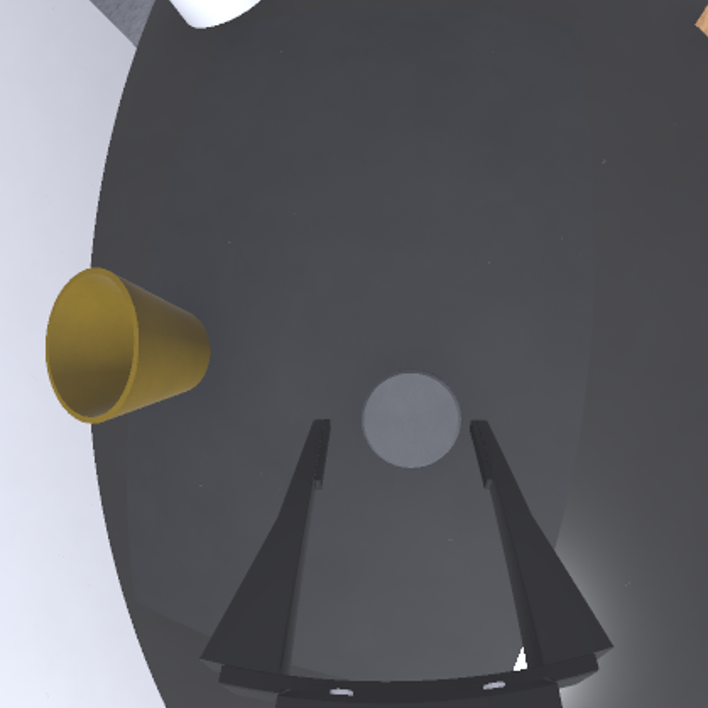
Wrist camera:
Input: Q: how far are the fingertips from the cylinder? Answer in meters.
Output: 0.015
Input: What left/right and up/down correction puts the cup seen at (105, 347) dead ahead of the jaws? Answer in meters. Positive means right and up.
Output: (-0.169, 0.015)
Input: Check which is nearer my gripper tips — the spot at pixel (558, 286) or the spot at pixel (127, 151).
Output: spot at pixel (558, 286)
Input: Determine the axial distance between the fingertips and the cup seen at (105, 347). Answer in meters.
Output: 0.034
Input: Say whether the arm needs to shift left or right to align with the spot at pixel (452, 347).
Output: right
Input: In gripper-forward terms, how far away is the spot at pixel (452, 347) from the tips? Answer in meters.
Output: 0.045
